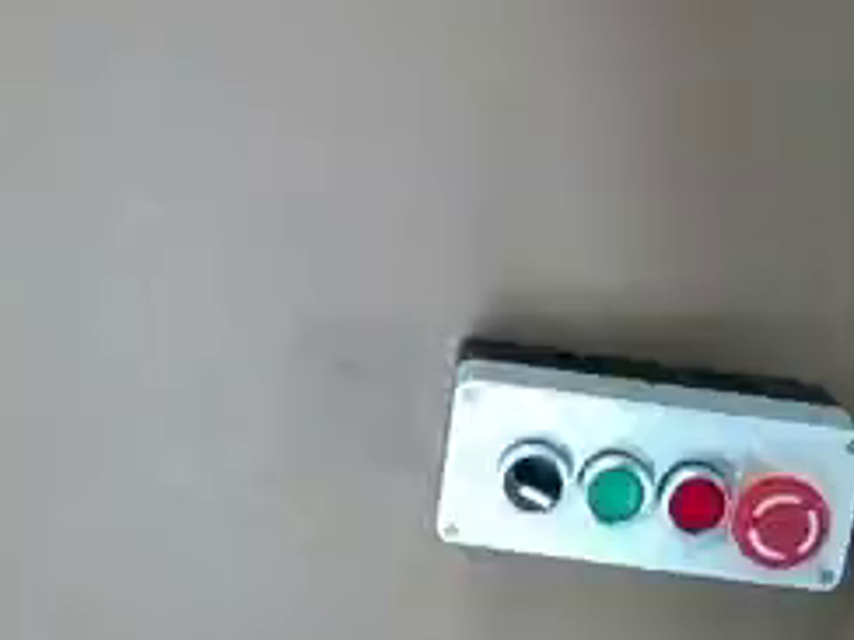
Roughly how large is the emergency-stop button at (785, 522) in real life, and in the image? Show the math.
True span ~ 3.8 cm
Edge pixels: (733, 522), (827, 522)
Span in the image = 827 - 733 = 94 px
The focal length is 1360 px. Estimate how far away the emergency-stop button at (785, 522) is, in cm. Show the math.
Depth = focal length * true span / span in the image = 1360 * 3.8 / 94 = 55.0 cm
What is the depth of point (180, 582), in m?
0.64
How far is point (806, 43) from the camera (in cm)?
58.5
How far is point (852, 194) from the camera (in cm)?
59.9
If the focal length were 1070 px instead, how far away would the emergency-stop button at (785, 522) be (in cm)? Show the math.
Depth = focal length * true span / span in the image = 1070 * 3.8 / 94 = 43.3 cm
